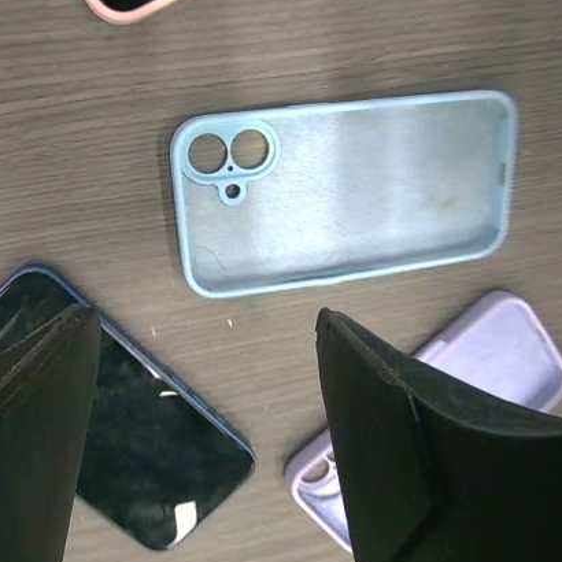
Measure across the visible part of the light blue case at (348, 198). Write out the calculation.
Physical size ≈ 7.8 cm
Edges: (339, 103), (357, 279)
Size in pixels = sqrt((357 - 339)^2 + (279 - 103)^2) = 177 px
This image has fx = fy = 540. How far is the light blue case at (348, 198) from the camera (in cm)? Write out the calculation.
Distance = focal length * physical size / size in pixels = 540 * 7.8 / 177 = 23.8 cm
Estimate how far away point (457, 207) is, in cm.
25.0
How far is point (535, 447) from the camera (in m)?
0.05
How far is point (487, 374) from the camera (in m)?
0.28
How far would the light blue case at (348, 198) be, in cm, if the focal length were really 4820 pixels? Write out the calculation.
Distance = focal length * physical size / size in pixels = 4820 * 7.8 / 177 = 212.4 cm
